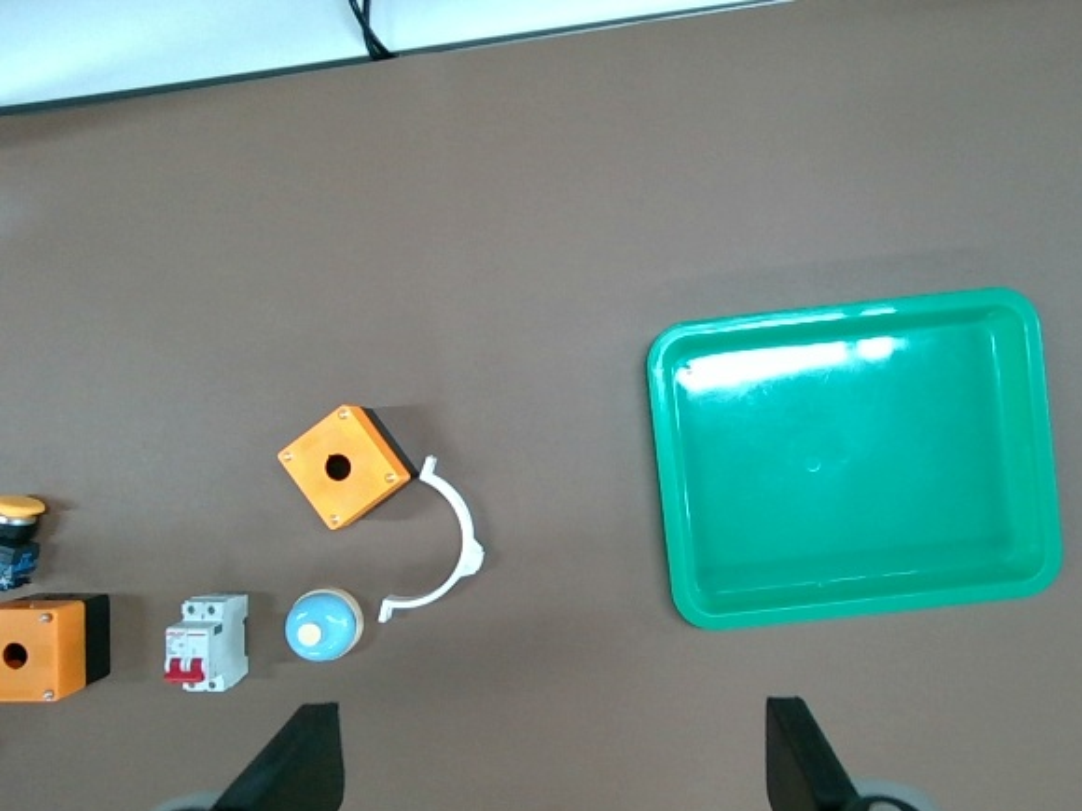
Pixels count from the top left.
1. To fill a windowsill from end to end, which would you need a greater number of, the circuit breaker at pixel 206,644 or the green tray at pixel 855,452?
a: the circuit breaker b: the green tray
a: the circuit breaker
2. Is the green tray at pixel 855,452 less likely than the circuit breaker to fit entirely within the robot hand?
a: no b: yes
b: yes
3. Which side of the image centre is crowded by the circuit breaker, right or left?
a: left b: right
a: left
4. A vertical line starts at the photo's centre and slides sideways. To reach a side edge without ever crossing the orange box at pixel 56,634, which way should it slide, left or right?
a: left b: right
b: right
